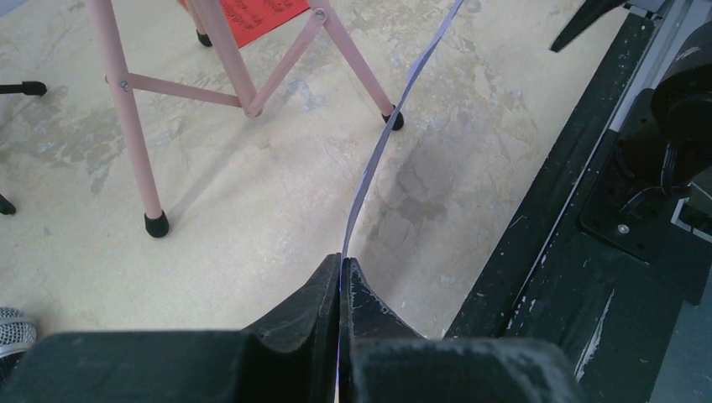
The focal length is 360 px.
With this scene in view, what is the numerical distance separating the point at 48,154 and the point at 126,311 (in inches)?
8.49

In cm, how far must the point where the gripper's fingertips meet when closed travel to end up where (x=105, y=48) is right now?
21.0

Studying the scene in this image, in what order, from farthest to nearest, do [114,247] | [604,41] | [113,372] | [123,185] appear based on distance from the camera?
1. [604,41]
2. [123,185]
3. [114,247]
4. [113,372]

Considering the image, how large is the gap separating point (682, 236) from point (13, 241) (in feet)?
2.088

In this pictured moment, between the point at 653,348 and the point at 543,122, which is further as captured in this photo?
the point at 543,122

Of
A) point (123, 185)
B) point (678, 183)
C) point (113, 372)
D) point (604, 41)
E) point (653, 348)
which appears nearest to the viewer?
point (113, 372)

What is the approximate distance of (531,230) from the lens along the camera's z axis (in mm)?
344

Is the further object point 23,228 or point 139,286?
point 23,228

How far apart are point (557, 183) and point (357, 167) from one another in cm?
20.4

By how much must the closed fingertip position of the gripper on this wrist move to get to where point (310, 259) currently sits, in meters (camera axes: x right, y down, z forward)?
(-0.040, 0.028, 0.189)

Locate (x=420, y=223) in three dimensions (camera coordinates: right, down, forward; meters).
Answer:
(0.058, 0.020, 0.350)

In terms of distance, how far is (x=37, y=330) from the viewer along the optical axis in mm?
315

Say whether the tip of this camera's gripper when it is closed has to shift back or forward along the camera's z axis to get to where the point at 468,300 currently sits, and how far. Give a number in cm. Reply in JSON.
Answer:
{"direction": "forward", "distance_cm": 17.1}

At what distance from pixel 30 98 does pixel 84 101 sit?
0.067 meters

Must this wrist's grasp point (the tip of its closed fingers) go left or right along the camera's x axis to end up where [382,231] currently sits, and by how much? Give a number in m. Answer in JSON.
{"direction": "right", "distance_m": 0.028}

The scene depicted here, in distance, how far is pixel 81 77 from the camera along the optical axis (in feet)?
1.452

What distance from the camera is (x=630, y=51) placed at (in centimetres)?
43.9

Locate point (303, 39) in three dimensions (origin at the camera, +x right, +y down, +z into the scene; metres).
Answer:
(-0.045, -0.128, 0.284)

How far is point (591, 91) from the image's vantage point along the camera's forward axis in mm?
415

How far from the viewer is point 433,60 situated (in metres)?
0.438

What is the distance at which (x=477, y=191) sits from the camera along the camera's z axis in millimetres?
363

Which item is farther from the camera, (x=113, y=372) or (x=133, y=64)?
(x=133, y=64)

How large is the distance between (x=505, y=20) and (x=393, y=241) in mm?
336

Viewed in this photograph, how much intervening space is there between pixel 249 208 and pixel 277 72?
13.3 cm

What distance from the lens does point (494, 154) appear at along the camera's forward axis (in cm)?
38.1

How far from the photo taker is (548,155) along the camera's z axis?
37.9 cm

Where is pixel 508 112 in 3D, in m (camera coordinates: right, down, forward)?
(0.165, -0.101, 0.403)
